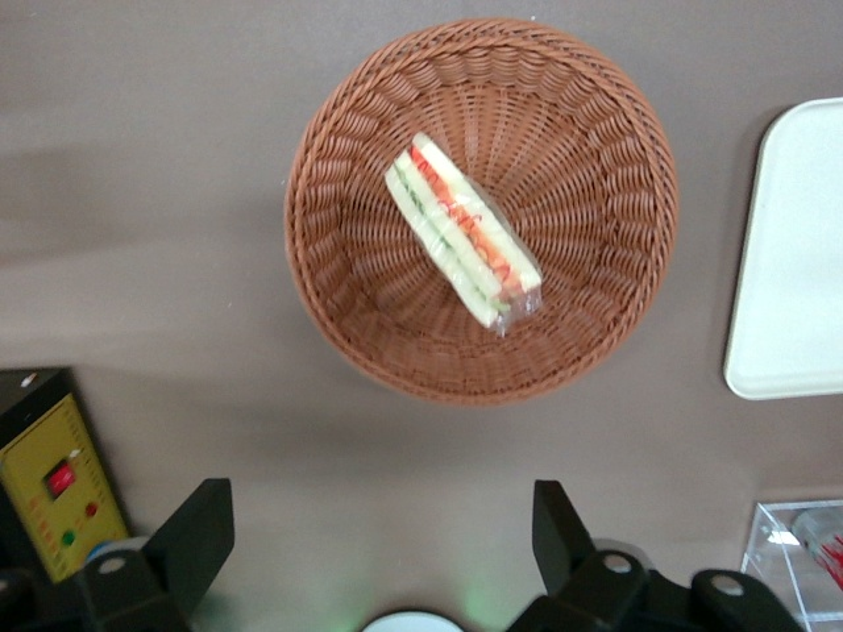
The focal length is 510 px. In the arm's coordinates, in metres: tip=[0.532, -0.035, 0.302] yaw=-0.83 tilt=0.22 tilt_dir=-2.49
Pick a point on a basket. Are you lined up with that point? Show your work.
Basket: at (331, 263)
Where the gripper would land: (414, 257)
Error right in the picture ~ -0.067 m
Error up in the picture ~ -0.002 m
Picture right, in the arm's axes = (cos(yaw), sin(yaw)) = (cos(-0.83), sin(-0.83)) = (0.675, -0.738)
Picture up, in the arm's axes = (-sin(yaw), cos(yaw)) = (0.738, 0.675)
Move = error right * picture right + error up * picture up = -0.067 * (0.675, -0.738) + (-0.002) * (0.738, 0.675) = (-0.047, 0.048) m
New position = tip + move = (0.532, -0.035) + (-0.047, 0.048) = (0.485, 0.013) m
Distance to move = sqrt((-0.047)**2 + 0.048**2) = 0.067 m
Lined up (within 0.02 m)? 0.067 >= 0.02, so no
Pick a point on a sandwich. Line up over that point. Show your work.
Sandwich: at (460, 232)
Where the gripper would land: (414, 257)
Error right in the picture ~ 0.034 m
Error up in the picture ~ 0.037 m
Picture right, in the arm's axes = (cos(yaw), sin(yaw)) = (cos(-0.83), sin(-0.83)) = (0.675, -0.738)
Picture up, in the arm's axes = (-sin(yaw), cos(yaw)) = (0.738, 0.675)
Move = error right * picture right + error up * picture up = 0.034 * (0.675, -0.738) + 0.037 * (0.738, 0.675) = (0.050, 0.000) m
New position = tip + move = (0.532, -0.035) + (0.050, 0.000) = (0.582, -0.035) m
Distance to move = sqrt(0.050**2 + 0.000**2) = 0.050 m
Already lined up (within 0.02 m)? 0.050 >= 0.02, so no
